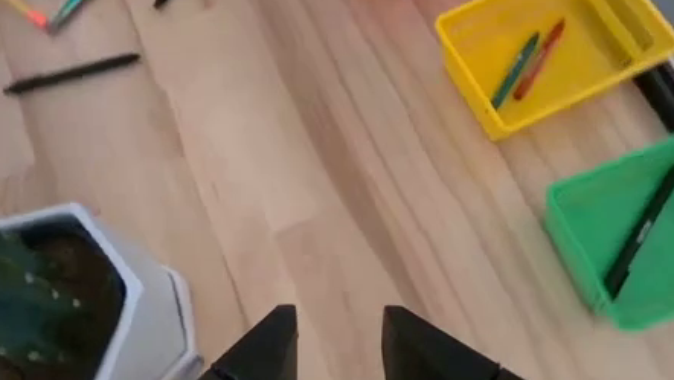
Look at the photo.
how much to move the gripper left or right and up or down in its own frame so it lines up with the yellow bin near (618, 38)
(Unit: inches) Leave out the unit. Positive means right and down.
(10.2, -2.7)

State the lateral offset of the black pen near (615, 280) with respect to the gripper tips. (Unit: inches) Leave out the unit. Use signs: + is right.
9.3

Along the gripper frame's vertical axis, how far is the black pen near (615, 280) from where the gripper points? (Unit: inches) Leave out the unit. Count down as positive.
4.3

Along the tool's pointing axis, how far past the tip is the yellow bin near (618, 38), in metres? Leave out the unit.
0.352

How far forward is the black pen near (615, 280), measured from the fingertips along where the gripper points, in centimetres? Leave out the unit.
25.3

